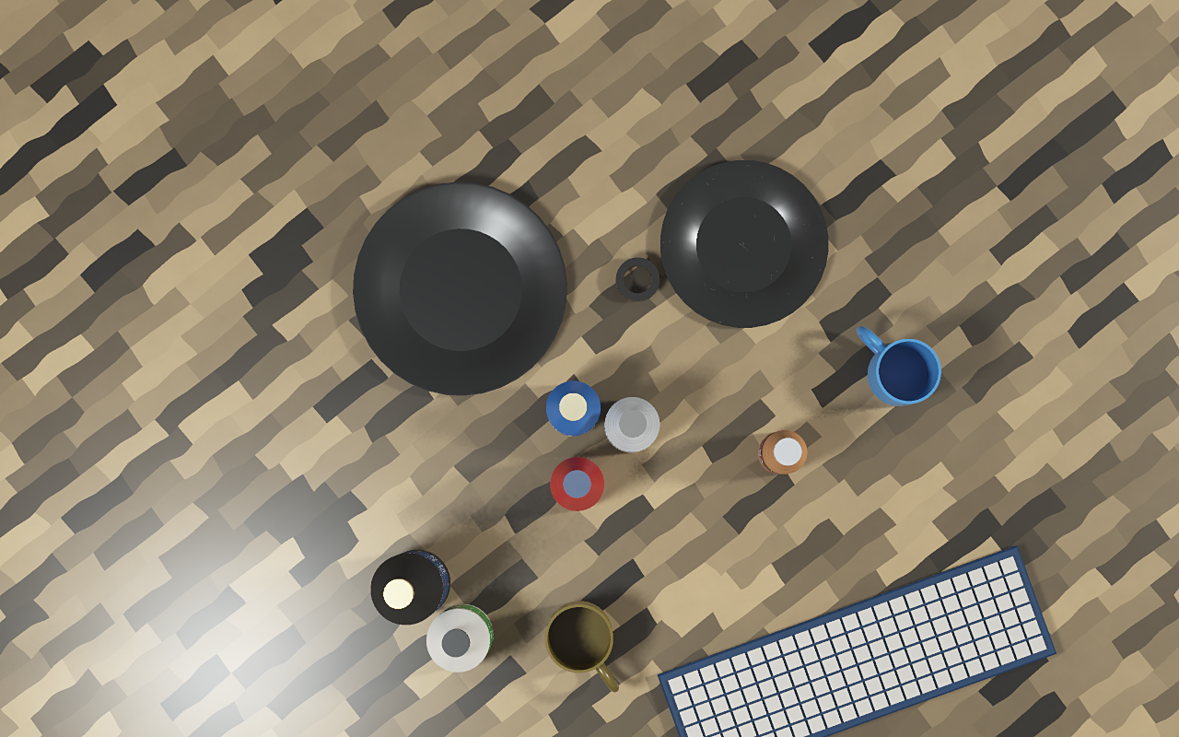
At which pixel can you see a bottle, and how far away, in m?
(632, 425), 2.901 m

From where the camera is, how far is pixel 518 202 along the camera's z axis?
3.03 meters

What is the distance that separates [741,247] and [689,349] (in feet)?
0.43

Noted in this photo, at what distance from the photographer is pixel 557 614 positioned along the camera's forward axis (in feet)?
9.65

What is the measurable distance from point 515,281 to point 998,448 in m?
0.58

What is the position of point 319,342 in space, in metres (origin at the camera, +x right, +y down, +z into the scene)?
(-0.309, -0.030, 3.043)

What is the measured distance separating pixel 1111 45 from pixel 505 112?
2.296ft

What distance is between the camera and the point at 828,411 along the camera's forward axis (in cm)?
303.9

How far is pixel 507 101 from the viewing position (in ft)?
10.02

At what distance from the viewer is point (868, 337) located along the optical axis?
2965mm

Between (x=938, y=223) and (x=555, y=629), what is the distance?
637mm

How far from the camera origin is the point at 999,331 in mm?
3043

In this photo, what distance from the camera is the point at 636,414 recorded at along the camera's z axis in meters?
2.90

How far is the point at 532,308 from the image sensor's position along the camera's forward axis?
9.957 ft

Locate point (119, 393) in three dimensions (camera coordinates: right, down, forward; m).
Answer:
(-0.537, 0.029, 3.040)
